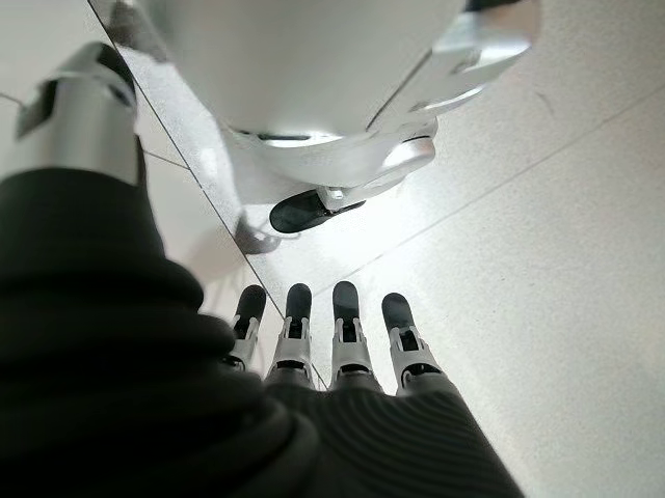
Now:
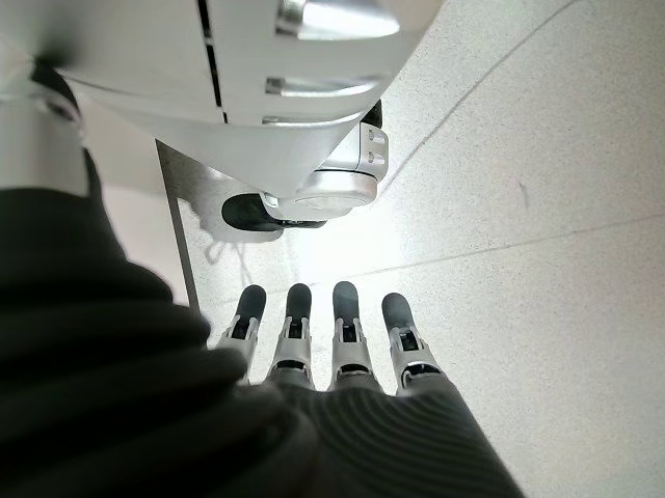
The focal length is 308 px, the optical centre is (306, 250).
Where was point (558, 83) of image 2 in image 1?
out of view
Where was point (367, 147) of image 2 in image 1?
[419, 115]
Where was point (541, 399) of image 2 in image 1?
[626, 289]
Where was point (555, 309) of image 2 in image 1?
[612, 200]
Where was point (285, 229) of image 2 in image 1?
[328, 220]
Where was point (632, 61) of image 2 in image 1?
out of view
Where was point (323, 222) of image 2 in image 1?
[365, 201]
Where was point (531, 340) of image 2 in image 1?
[598, 238]
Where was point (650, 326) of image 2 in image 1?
out of view
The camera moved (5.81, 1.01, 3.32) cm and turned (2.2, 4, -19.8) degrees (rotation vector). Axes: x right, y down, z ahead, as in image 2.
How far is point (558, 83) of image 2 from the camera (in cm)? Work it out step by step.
Match in image 1: out of view, so can't triangulate
Depth ≈ 52.3 cm
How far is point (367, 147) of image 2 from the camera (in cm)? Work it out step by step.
Match in image 1: (419, 115)
Lens distortion: small
Without the rotation = (419, 115) rotated by (-2.2, -4, 19.8) degrees = (429, 173)
Disparity in x = 429 - 367 = 62 px
Pixels from centre = 429 - 306 = 123 px
Depth = (focal length · move right - pixels from centre · move ahead) / disparity = (308 · 5.81 - 123 · 3.32) / 62 = (1789.48 - 408.36) / 62 = 1381.12 / 62 = 22.3 cm
